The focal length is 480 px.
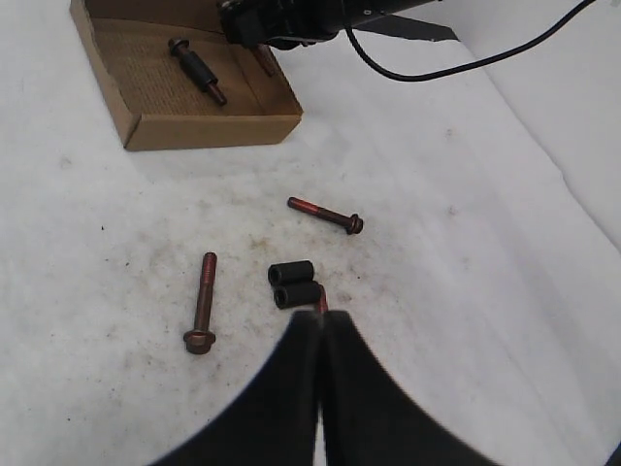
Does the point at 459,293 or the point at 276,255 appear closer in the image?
the point at 276,255

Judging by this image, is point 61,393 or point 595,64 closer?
point 61,393

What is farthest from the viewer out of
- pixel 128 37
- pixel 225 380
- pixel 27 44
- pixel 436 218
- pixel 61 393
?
pixel 436 218

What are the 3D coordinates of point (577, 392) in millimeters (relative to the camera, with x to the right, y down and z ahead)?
(270, 183, 491)

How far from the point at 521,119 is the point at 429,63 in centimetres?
18.0

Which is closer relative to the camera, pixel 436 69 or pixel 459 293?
pixel 459 293

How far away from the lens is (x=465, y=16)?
805 millimetres

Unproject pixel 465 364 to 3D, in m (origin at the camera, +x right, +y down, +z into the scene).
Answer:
(0.138, 0.136, 0.431)

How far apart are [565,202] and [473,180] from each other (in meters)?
0.190

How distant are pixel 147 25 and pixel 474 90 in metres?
0.511

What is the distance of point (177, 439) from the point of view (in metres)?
0.275

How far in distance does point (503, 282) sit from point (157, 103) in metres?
0.398

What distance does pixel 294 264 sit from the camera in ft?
1.219

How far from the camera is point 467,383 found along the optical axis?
0.419m

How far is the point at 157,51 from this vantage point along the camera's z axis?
436 mm

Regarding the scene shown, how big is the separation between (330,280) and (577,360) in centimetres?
31.1

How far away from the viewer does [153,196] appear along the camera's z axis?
0.356 metres

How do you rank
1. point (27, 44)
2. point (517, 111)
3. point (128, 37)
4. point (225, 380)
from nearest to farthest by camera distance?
point (225, 380), point (27, 44), point (128, 37), point (517, 111)

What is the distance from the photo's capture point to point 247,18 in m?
0.366

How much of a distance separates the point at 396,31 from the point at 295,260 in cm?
47.7

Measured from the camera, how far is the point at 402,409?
7.5 centimetres

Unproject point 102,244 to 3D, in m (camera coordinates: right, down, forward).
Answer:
(-0.136, 0.021, 0.314)

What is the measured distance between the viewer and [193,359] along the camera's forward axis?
304 millimetres
